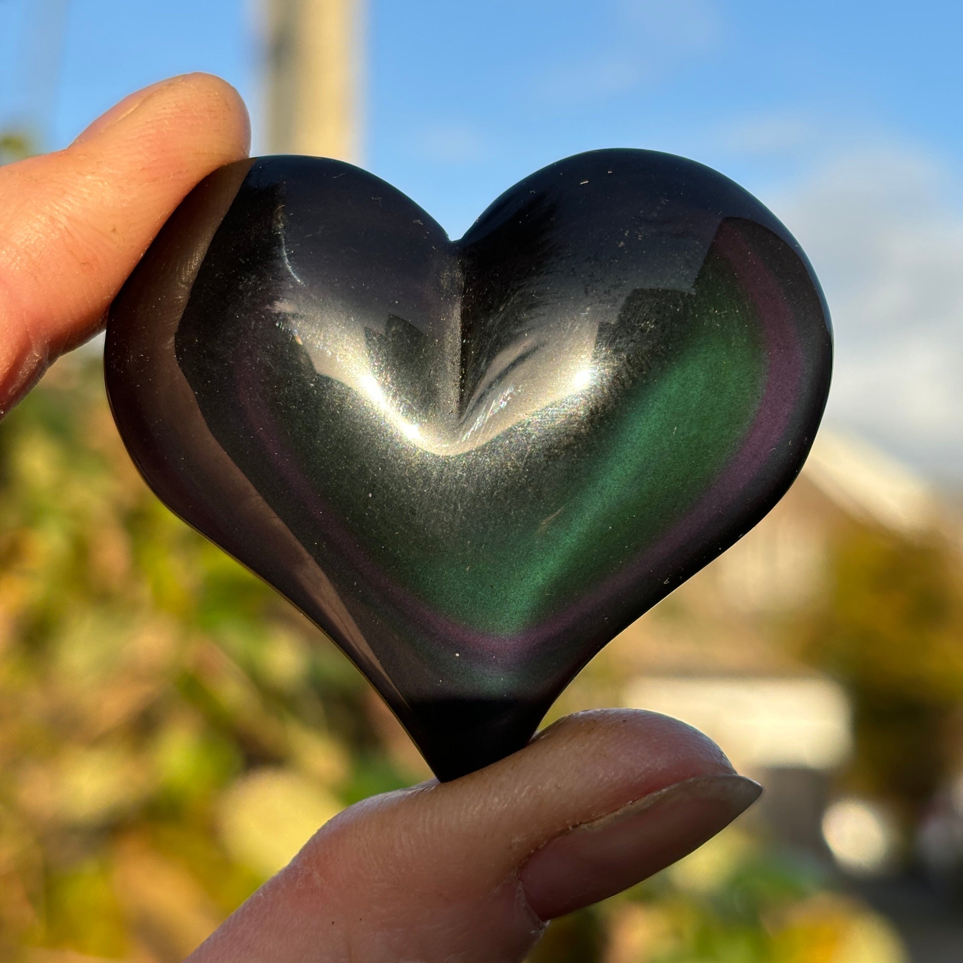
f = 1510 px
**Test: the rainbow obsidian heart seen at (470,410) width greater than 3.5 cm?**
yes

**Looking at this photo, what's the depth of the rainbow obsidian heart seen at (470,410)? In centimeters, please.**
11.9 cm

